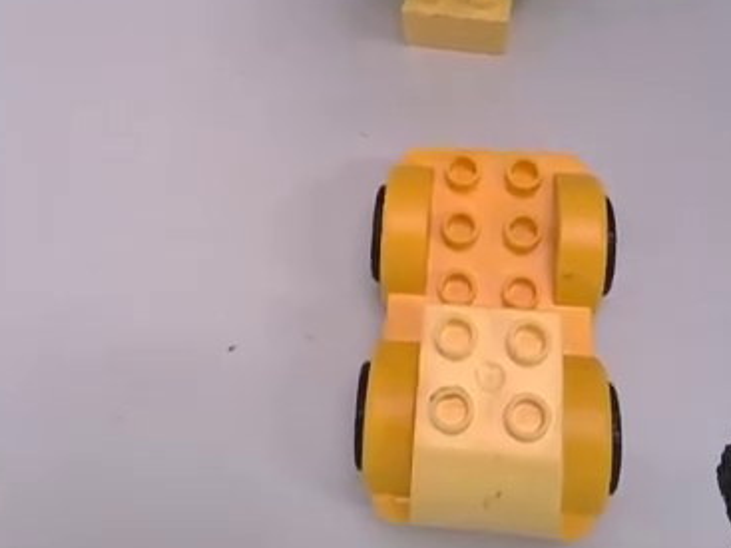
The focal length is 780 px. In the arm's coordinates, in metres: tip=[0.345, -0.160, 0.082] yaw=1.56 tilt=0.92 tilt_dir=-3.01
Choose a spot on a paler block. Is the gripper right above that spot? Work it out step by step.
Paler block: pixel (488, 413)
Going straight down, the gripper lands at: (415, 491)
Gap right in the image ≈ 0.017 m
Gap up in the image ≈ 0.015 m
Image right, in the arm's axes = (cos(yaw), sin(yaw)) = (cos(1.56), sin(1.56)) = (0.011, 1.000)
Image up, in the arm's axes = (-sin(yaw), cos(yaw)) = (-1.000, 0.011)
Move = gap right * image right + gap up * image up = 0.017 * (0.011, 1.000) + 0.015 * (-1.000, 0.011) = (-0.015, 0.017) m
New position = tip + move = (0.345, -0.160) + (-0.015, 0.017) = (0.330, -0.143) m
Distance to move = sqrt((-0.015)^2 + 0.017^2) = 0.023 m
Lined up (within 0.02 m)? 0.023 >= 0.02, so no
